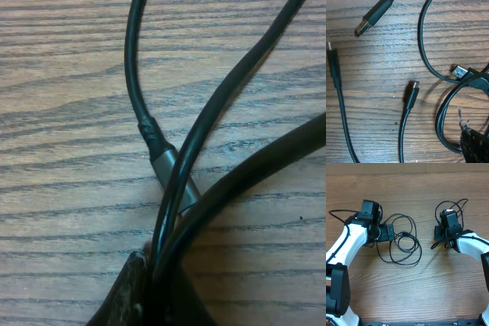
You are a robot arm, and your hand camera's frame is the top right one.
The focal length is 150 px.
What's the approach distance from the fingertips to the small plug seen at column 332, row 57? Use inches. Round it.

2 in

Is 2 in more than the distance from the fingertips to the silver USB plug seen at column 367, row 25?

nope

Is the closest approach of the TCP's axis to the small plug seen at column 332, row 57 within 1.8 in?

nope

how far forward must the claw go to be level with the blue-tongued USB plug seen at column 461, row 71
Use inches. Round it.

3 in

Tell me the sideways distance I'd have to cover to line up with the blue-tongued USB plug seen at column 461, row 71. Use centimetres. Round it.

right by 7 cm

